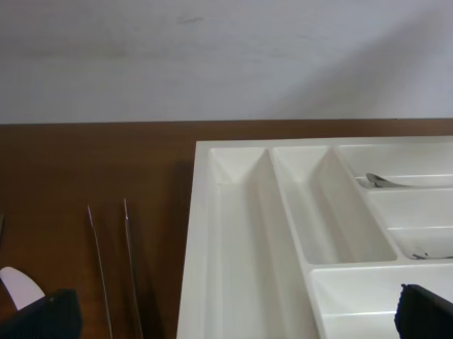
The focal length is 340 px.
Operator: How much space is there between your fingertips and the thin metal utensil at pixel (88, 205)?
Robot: 35 centimetres
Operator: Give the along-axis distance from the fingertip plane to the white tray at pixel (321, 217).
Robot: 25 centimetres
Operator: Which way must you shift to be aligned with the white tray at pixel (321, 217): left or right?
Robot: Right
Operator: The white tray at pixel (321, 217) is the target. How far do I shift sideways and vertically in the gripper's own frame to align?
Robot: 9 centimetres right and 12 centimetres down
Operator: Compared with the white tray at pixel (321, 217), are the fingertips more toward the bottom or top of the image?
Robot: Bottom
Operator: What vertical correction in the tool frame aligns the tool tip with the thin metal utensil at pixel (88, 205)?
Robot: 12 centimetres down
